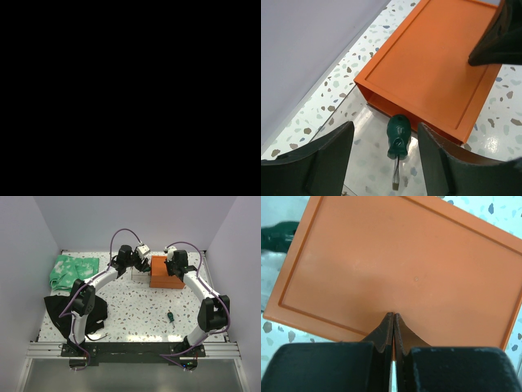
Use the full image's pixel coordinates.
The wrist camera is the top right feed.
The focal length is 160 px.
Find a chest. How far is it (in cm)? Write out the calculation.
Position in the image: (432, 69)
Endpoints: (389, 37), (492, 84)
Size in the image = sqrt((492 - 389)**2 + (84 - 37)**2) = 113 px
Actual size ~ 15.9 cm
Depth = focal length * actual size / size in the image = 160 * 15.9 / 113 = 22.5 cm
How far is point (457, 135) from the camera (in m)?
0.175
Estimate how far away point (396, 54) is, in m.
0.236
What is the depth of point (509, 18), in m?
0.121
